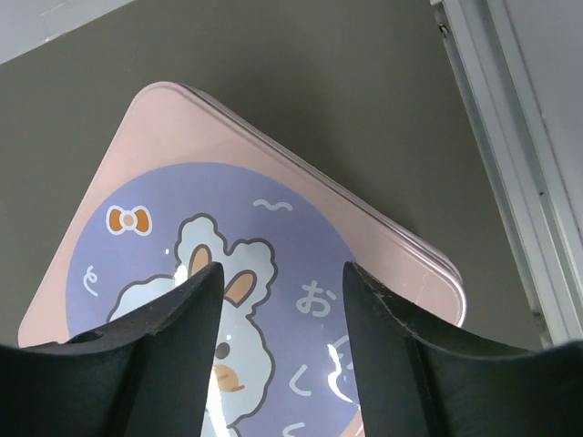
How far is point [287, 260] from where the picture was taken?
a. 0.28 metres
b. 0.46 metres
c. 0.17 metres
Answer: c
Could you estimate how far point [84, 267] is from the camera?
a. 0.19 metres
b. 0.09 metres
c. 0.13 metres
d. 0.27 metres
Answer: a
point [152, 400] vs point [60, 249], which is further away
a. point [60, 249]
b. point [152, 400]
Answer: a
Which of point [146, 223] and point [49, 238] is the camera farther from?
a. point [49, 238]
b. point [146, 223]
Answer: a
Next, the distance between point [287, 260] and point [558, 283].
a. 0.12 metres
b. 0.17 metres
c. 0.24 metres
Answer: b
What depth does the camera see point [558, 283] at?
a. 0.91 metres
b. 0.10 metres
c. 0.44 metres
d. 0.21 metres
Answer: d
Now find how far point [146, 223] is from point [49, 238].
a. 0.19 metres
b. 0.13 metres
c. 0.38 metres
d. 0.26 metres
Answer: b
